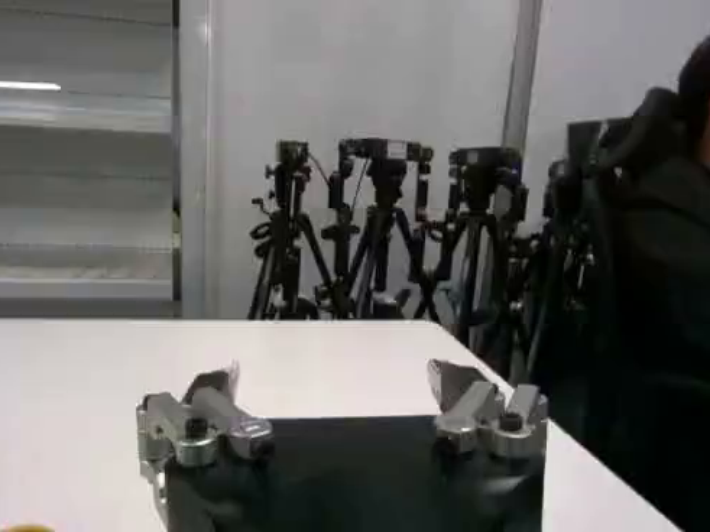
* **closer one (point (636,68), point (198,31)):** Point (198,31).
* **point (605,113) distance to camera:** 1.84 m.
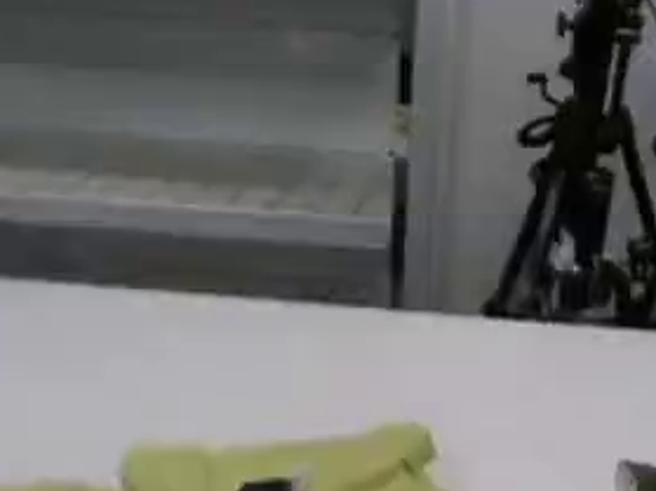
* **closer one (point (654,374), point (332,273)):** Point (654,374).
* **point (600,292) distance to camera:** 1.04 m.
